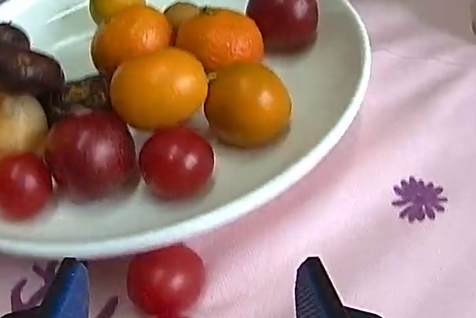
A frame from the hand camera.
A straight line from the orange fruit at x=157, y=91 to the plate at x=327, y=79 would be 9.1 cm long.
The width of the orange fruit at x=157, y=91 is 4.0 cm.
The scene depth at the plate at x=327, y=79 is 24.0 cm.
From the lens, the orange fruit at x=157, y=91 is about 19.9 cm away.
